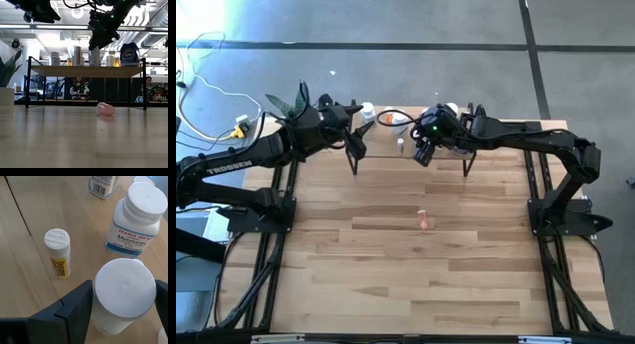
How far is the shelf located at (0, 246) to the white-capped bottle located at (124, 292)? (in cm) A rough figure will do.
34 centimeters
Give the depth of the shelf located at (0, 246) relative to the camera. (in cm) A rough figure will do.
35 centimeters
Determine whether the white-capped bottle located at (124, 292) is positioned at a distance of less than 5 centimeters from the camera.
no
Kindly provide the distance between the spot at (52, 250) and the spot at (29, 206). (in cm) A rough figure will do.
13 centimeters
